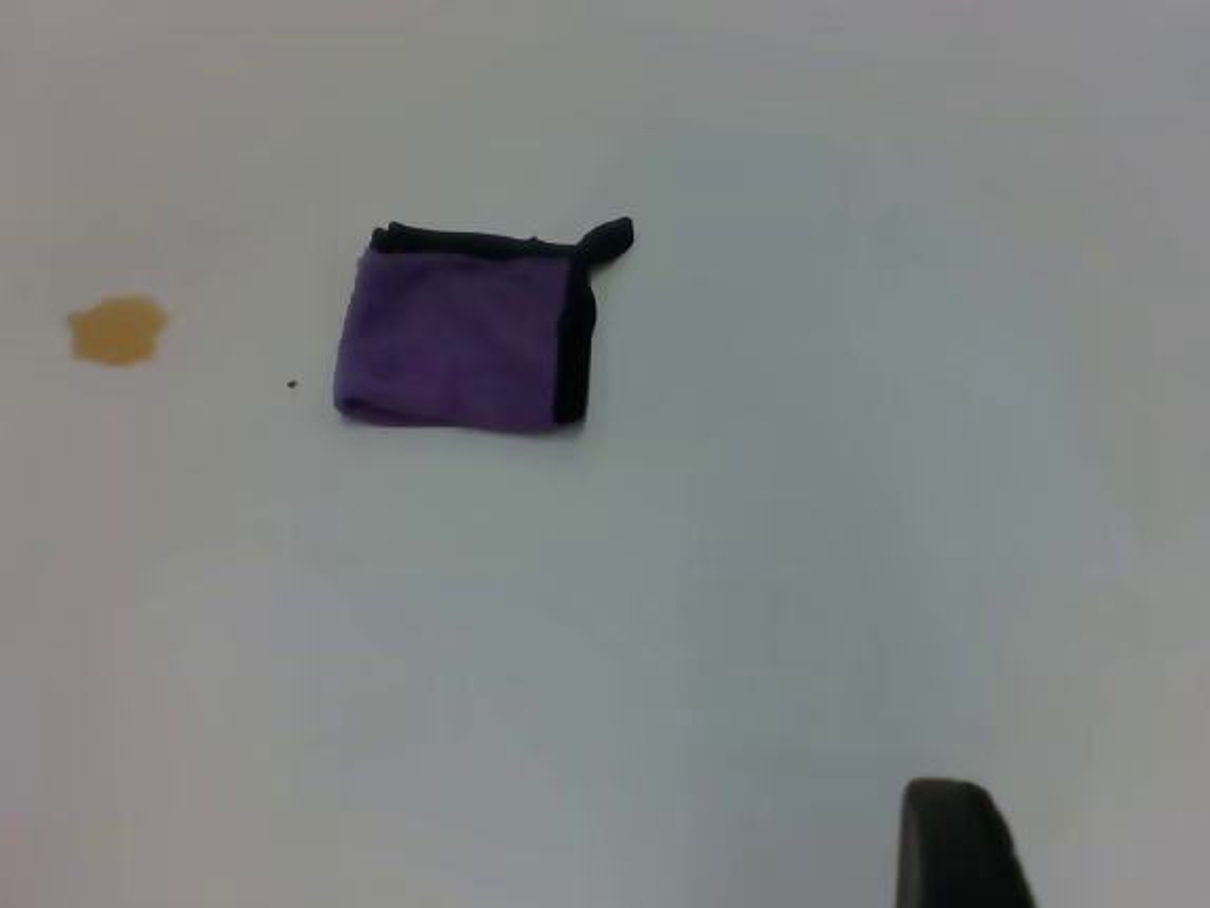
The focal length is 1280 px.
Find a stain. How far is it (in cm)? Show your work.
Location: (115, 332)
Edge pixels: (72, 337), (164, 325)
Size in pixels = √((164 - 72)² + (337 - 325)²) = 93 px
Real size ≈ 4.1 cm
Distance from the camera = focal length · real size / size in pixels = 1280 · 4.1 / 93 = 56.4 cm
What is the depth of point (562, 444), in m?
0.570
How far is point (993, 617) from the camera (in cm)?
52.8
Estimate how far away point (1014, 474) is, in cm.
56.4
